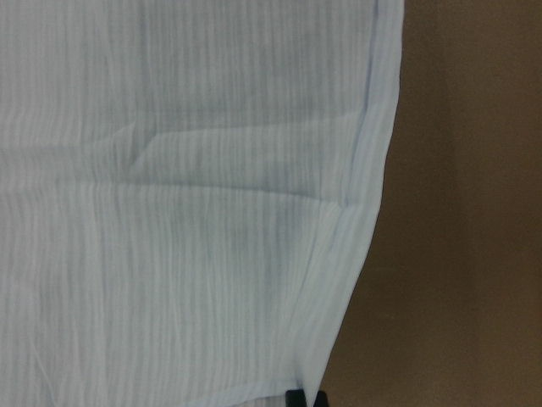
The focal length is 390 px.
### How far is pixel x=110, y=125 to pixel x=113, y=147, in centimeters? Round it.
Roughly 1 cm.

### How far from the camera would you say pixel x=265, y=291 is, in centimeters? Round it.
Roughly 20 cm.

### Where along the depth axis is pixel x=113, y=147, counting from the camera, in centimeters? Round it.
Roughly 20 cm.

